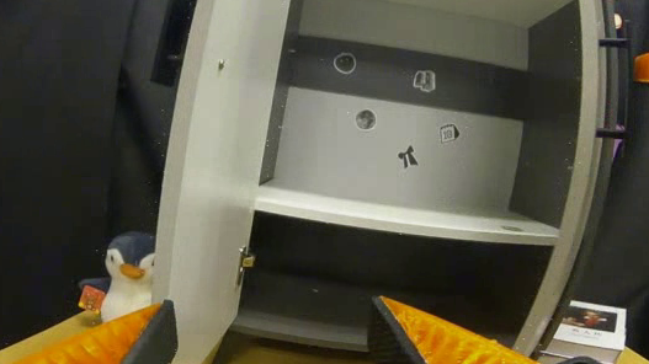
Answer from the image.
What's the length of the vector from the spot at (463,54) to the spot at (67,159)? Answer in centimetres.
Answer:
My estimate is 93.8 cm.
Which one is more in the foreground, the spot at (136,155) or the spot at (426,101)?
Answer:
The nearer one is the spot at (426,101).
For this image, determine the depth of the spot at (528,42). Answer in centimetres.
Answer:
Close to 69.4 cm.
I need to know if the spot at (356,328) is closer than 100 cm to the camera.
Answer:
yes
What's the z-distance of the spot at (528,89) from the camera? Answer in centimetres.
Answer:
I'd say 70.0 cm.
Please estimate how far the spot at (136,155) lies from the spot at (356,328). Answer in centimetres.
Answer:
About 79.0 cm apart.
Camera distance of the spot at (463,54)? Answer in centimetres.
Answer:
70.9 cm, roughly.
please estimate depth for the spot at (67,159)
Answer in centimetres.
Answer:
About 80.8 cm from the camera.
